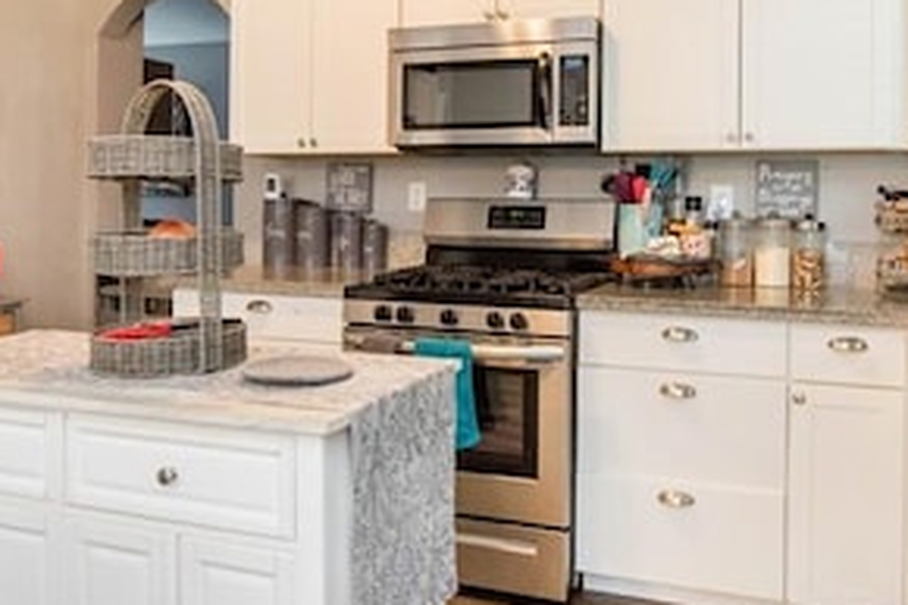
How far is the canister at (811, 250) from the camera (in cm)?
289.1
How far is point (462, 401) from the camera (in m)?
2.449
